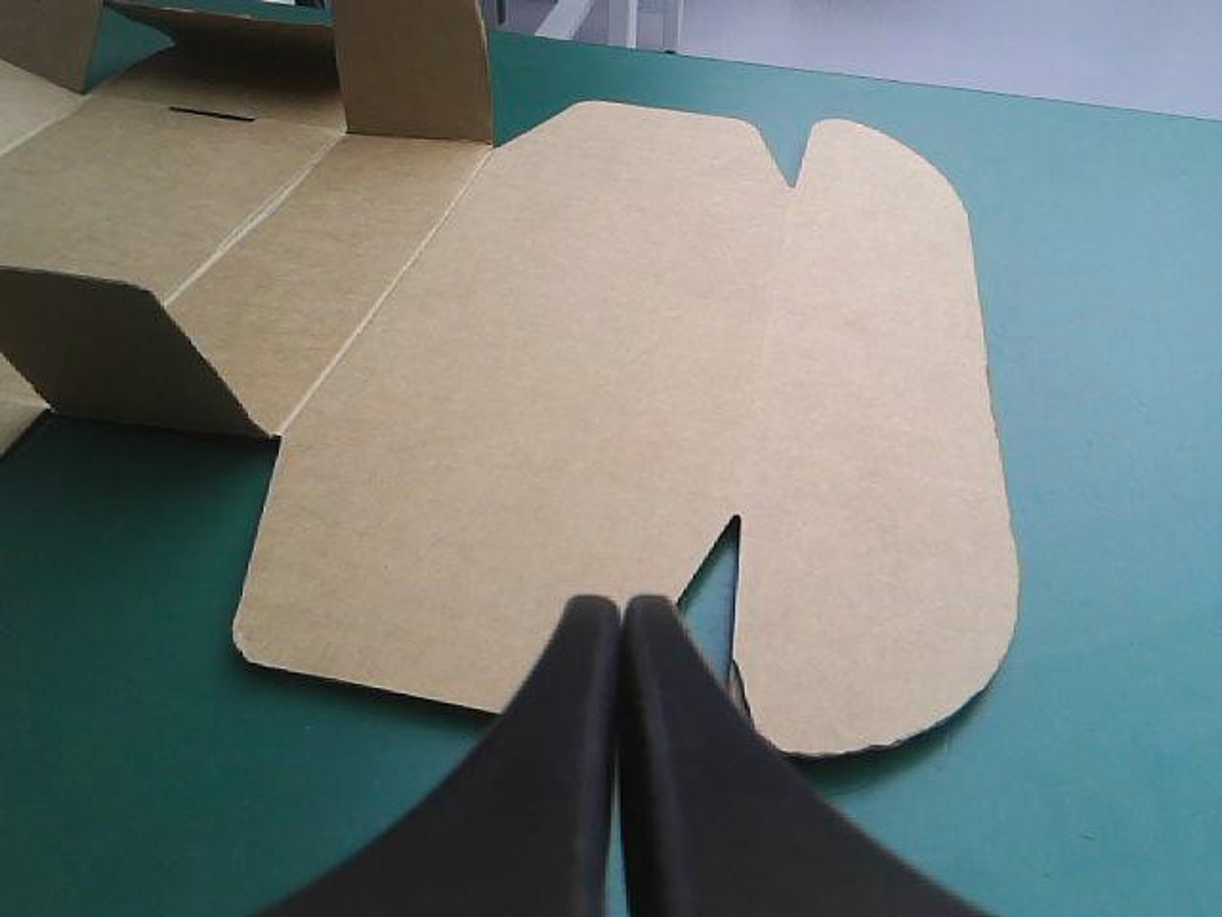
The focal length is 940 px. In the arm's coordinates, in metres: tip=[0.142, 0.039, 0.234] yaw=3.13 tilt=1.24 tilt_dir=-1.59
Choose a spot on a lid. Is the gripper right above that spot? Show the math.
Lid: pixel (631, 344)
Where the gripper would land: below the picture
Gap right in the picture ~ 0.011 m
Gap up in the picture ~ 0.280 m
Picture right, in the arm's axes = (cos(yaw), sin(yaw)) = (cos(3.13), sin(3.13)) = (-1.000, 0.012)
Picture up, in the arm's axes = (-sin(yaw), cos(yaw)) = (-0.012, -1.000)
Move = gap right * picture right + gap up * picture up = 0.011 * (-1.000, 0.012) + 0.280 * (-0.012, -1.000) = (-0.014, -0.280) m
New position = tip + move = (0.142, 0.039) + (-0.014, -0.280) = (0.128, -0.241) m
Length of the move = sqrt((-0.014)**2 + (-0.280)**2) = 0.280 m
Lined up (within 0.02 m)? 0.280 >= 0.02, so no
